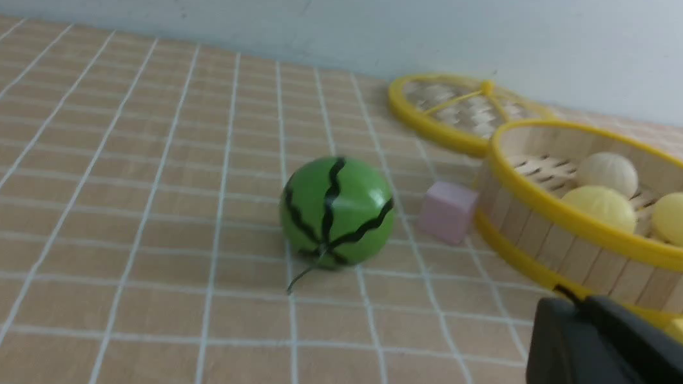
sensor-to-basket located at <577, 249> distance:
403 mm
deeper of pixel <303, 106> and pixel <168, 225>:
Pixel <303, 106>
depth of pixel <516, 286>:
419 mm
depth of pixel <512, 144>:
539 mm
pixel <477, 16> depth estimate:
751 mm
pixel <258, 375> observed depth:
292 mm
